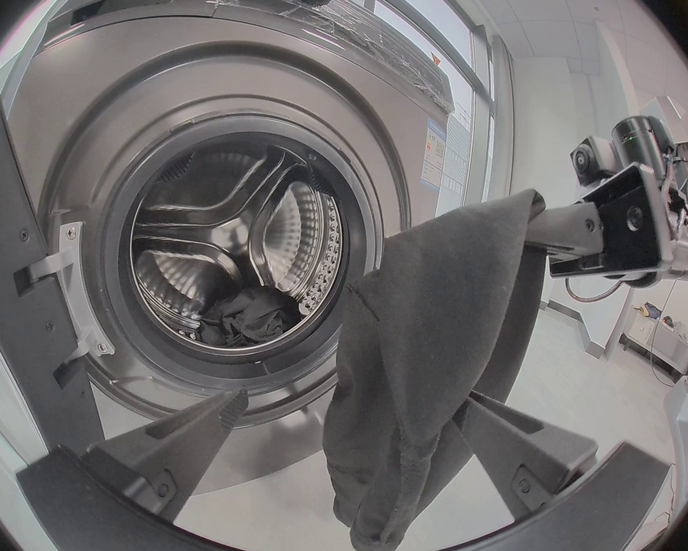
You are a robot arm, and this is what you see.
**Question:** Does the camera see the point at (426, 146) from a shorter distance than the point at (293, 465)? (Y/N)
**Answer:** Y

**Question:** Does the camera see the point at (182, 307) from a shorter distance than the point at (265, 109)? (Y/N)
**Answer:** N

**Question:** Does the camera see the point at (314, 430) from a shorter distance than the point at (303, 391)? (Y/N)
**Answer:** N

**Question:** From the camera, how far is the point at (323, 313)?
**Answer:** 34.2cm

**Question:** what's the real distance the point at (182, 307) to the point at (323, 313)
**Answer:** 35.8cm

